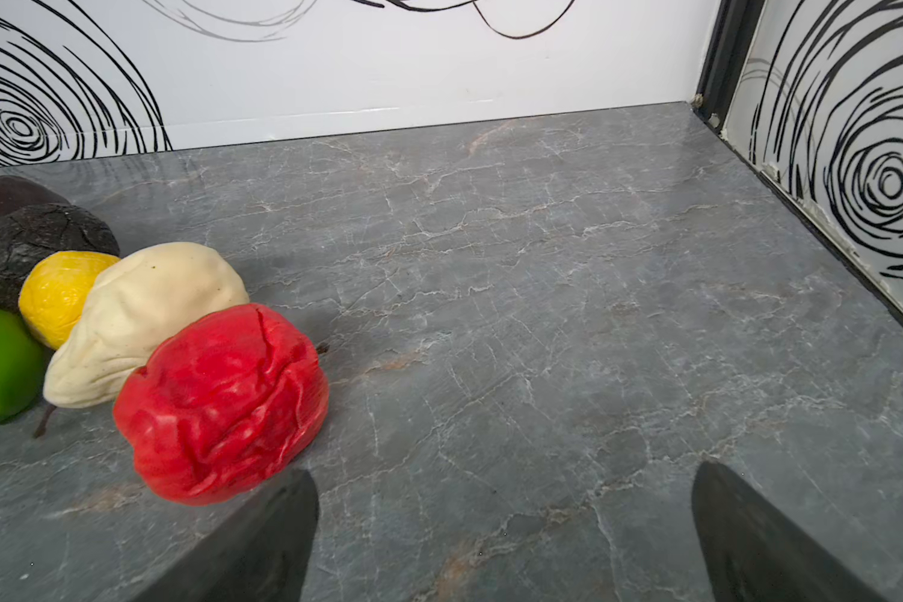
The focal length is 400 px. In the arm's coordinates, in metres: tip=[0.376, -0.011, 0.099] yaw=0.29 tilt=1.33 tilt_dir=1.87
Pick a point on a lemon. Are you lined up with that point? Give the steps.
Lemon: pixel (56, 288)
Spot straight below the gripper: (511, 589)
Error right in the picture ≈ -0.239 m
Error up in the picture ≈ 0.116 m
Picture right, in the arm's axes = (cos(yaw), sin(yaw)) = (cos(0.29), sin(0.29)) = (0.958, 0.286)
Picture up, in the arm's axes = (-sin(yaw), cos(yaw)) = (-0.286, 0.958)
Move = error right × picture right + error up × picture up = -0.239 × (0.958, 0.286) + 0.116 × (-0.286, 0.958) = (-0.262, 0.043) m
New position = tip + move = (0.376, -0.011) + (-0.262, 0.043) = (0.114, 0.032) m
Distance to move = √((-0.262)² + 0.043²) = 0.266 m
Lined up (within 0.02 m)? 0.266 ≥ 0.02, so no
